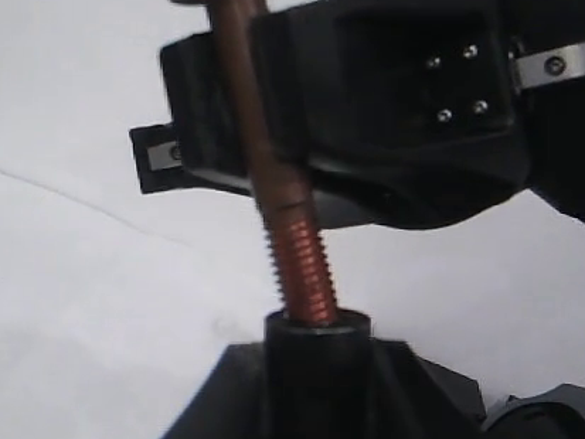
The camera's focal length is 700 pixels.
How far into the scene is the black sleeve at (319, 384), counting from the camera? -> 4.1 inches
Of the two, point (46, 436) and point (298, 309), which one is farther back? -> point (46, 436)
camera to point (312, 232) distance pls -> 4.4 inches
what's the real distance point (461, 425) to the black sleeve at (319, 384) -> 0.9 inches
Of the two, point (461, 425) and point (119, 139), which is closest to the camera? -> point (461, 425)
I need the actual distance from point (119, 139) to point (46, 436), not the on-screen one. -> 11.9 inches
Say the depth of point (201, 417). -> 3.6 inches
